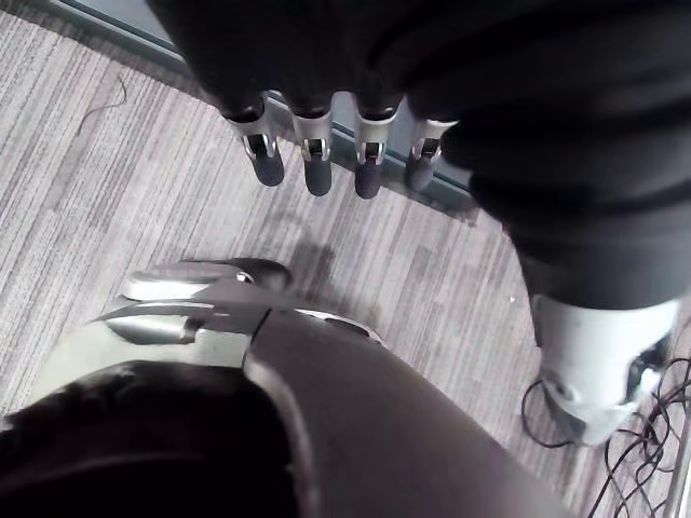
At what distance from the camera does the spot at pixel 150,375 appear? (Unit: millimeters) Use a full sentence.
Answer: The spot at pixel 150,375 sits 129 mm from the camera.
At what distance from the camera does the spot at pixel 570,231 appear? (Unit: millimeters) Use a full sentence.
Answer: The spot at pixel 570,231 sits 63 mm from the camera.
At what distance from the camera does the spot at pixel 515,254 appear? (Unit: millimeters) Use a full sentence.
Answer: The spot at pixel 515,254 sits 643 mm from the camera.
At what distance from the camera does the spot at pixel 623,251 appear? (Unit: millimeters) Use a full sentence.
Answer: The spot at pixel 623,251 sits 62 mm from the camera.
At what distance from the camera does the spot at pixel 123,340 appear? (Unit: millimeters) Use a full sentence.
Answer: The spot at pixel 123,340 sits 146 mm from the camera.
